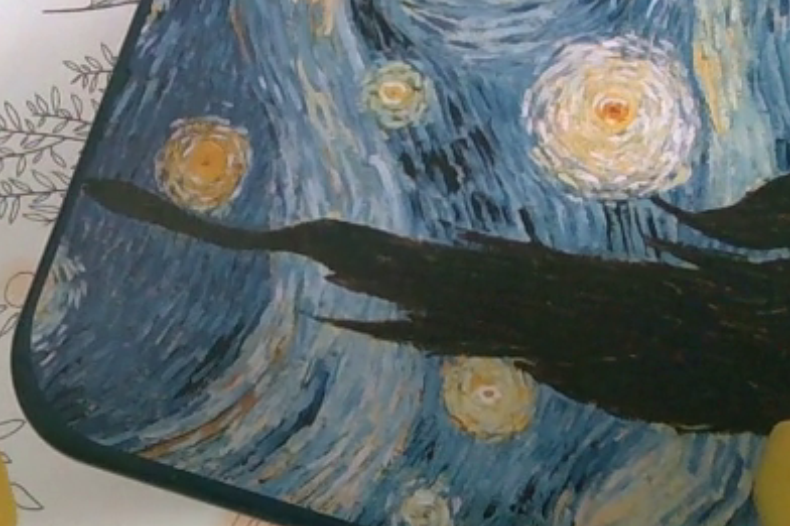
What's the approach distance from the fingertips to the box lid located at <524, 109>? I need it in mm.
~34 mm

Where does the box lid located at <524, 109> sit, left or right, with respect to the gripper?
right

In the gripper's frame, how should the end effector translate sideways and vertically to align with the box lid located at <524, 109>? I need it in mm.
right 20 mm / up 34 mm

